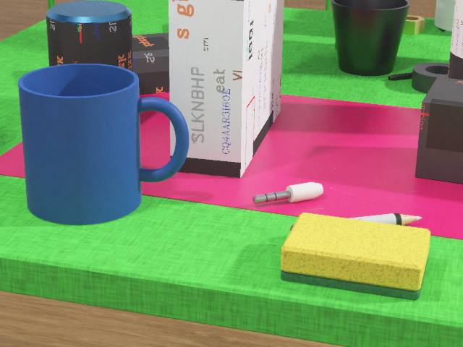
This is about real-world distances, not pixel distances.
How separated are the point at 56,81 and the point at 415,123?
0.353m

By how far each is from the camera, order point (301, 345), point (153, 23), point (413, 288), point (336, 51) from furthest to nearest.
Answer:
point (301, 345) > point (153, 23) > point (336, 51) > point (413, 288)

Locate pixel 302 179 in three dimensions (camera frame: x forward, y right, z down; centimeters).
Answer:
(76.6, 5.7, 0.5)

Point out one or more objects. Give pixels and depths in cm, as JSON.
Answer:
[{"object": "mug", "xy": [89, 142], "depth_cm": 66.0}, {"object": "plug", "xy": [292, 193], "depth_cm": 71.8}]

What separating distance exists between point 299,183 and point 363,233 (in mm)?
144

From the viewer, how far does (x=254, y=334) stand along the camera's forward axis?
1919 millimetres

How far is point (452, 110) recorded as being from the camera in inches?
29.21

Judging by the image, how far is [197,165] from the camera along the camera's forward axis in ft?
2.525

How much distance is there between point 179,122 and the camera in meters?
0.688

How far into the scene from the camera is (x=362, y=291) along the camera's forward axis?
0.598 meters

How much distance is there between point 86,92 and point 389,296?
0.939 feet

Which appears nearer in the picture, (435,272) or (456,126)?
(435,272)

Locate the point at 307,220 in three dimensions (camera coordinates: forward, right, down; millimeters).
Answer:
(639, 51, 32)

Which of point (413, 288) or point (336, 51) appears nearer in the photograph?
point (413, 288)

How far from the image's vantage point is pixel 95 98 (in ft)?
2.133

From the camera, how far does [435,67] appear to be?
101.5 cm

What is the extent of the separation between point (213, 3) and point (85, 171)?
162mm

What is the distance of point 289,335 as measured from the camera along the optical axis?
60.1 cm
